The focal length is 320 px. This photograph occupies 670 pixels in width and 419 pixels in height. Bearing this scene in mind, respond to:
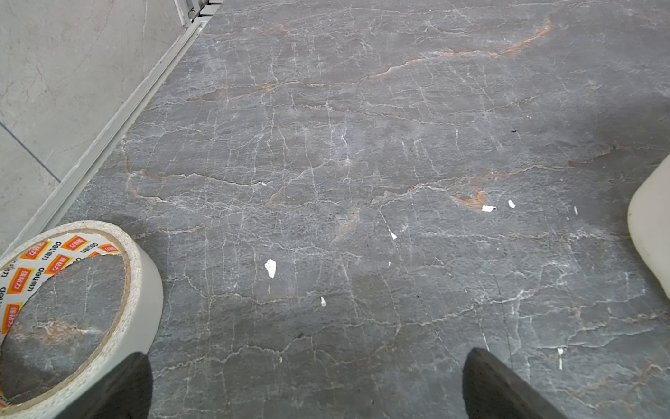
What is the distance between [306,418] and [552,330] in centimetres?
12.1

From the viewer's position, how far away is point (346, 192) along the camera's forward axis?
0.689 ft

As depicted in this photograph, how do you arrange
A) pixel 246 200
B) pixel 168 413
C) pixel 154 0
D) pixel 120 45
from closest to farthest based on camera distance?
pixel 168 413 → pixel 246 200 → pixel 120 45 → pixel 154 0

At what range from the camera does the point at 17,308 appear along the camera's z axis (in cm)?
16.7

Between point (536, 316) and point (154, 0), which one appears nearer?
point (536, 316)

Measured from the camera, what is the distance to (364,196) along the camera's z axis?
208mm

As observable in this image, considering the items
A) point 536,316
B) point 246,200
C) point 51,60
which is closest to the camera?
point 536,316

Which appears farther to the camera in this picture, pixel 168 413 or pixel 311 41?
pixel 311 41

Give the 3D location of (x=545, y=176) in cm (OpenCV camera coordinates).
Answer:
(13.1, -2.0, 21.3)

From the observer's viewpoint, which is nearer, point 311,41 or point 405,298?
point 405,298

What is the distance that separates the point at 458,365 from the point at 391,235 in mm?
69

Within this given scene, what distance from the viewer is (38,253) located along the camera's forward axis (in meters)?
0.172

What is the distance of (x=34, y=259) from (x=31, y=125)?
135mm

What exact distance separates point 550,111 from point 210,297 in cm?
26.4

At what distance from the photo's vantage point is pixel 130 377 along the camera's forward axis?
83 mm

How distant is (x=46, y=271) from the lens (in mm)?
178

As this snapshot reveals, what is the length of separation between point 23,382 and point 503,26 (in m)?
0.438

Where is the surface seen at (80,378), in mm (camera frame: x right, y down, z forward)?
(-109, 67, 129)

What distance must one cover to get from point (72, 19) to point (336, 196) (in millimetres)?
285

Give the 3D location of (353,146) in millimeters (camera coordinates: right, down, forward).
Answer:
(13, -44, 233)

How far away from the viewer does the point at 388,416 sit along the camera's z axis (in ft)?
0.469

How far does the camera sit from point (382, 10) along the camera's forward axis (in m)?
0.351

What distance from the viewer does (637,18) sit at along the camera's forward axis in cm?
31.7
